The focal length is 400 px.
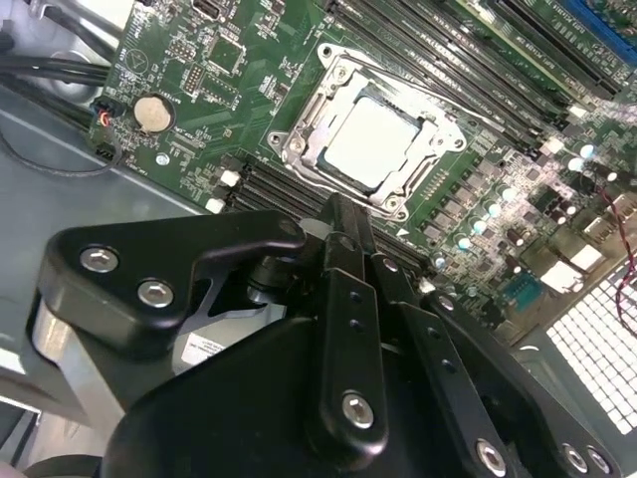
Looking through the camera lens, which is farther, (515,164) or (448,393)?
(515,164)

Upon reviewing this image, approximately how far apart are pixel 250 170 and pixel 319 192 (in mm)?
46

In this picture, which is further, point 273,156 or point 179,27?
point 273,156

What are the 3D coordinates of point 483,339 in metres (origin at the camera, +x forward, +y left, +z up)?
(0.107, -0.045, -0.028)

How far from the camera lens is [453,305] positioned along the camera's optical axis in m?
0.117

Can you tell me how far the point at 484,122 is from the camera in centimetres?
23.1

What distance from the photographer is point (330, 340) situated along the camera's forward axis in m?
0.076

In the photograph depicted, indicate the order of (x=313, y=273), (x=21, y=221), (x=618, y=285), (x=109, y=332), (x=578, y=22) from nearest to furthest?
(x=109, y=332)
(x=313, y=273)
(x=21, y=221)
(x=578, y=22)
(x=618, y=285)

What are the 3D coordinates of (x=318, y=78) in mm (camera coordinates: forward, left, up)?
(221, -1, 89)

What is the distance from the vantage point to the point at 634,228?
0.239 meters

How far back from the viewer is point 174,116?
0.229m

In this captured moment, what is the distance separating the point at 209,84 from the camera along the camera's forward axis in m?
0.222

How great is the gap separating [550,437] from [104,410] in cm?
8.5

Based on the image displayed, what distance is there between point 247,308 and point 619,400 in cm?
21.3

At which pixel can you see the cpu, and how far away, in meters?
(370, 145), 0.231 meters

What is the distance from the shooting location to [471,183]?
24.4 centimetres

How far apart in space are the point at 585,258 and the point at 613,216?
3.2 cm

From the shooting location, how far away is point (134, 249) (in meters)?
0.077
